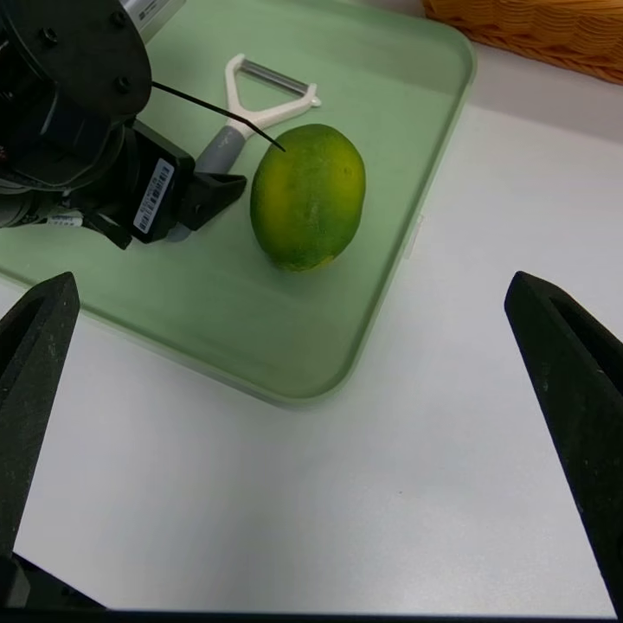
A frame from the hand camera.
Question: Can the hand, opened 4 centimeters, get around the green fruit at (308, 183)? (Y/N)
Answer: N

